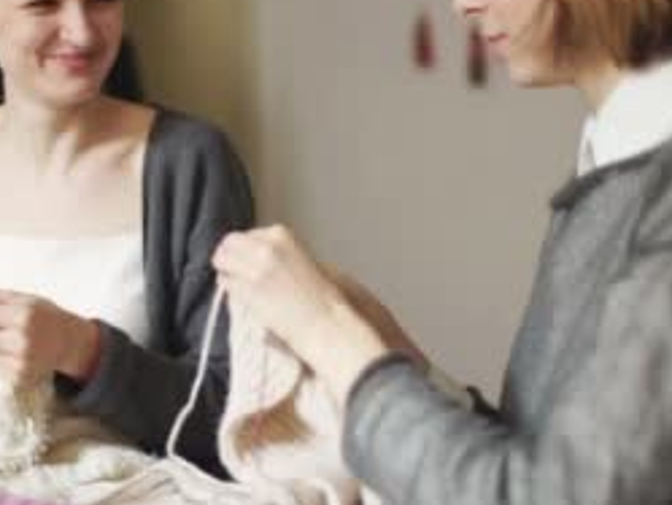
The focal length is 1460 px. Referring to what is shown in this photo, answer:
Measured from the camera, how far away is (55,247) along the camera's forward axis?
158 centimetres

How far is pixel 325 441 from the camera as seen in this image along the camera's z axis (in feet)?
3.59

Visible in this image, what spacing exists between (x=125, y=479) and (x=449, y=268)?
3971mm

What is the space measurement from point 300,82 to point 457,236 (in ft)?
2.52

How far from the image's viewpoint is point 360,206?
17.0ft

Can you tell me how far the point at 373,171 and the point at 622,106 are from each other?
4044 mm

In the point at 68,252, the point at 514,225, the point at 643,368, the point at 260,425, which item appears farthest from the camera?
the point at 514,225

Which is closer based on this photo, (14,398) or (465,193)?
(14,398)

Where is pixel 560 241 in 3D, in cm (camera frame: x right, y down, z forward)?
(17, -1, 114)

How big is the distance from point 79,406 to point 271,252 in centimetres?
32

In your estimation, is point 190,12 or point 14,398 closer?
point 14,398

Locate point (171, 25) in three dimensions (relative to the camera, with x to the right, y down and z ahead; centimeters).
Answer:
(-61, -84, 534)

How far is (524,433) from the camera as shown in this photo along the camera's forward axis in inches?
43.2

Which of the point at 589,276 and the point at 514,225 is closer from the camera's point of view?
the point at 589,276

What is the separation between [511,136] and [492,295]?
54cm

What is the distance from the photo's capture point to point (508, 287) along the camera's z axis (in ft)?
16.3

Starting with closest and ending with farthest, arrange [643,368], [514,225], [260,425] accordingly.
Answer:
[643,368] < [260,425] < [514,225]

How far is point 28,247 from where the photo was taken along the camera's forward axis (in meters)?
1.58

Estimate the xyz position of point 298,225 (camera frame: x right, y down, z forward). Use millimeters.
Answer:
(-136, -96, 5223)

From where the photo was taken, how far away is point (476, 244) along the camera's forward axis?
504cm

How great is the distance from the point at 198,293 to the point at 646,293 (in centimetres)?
71

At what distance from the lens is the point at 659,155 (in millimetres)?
1036

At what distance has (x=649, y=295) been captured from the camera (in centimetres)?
95
